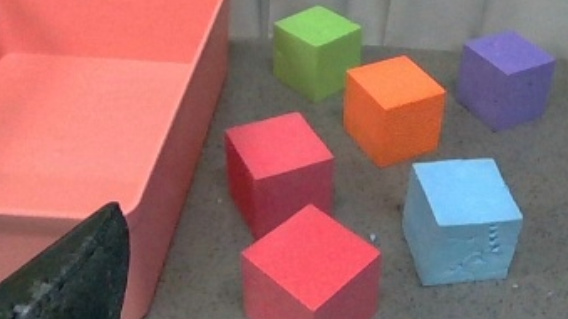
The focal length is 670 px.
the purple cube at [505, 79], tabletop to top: 61 mm
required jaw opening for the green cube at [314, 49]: 83 mm
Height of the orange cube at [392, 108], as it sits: 61 mm
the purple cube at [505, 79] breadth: 93 mm
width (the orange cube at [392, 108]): 92 mm
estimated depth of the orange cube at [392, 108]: 521 mm
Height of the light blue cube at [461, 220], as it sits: 59 mm
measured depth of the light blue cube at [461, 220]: 421 mm
